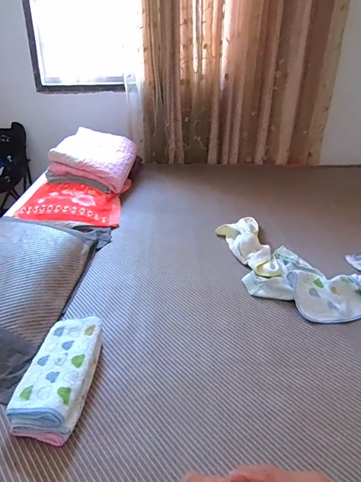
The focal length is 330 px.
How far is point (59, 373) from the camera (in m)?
0.658
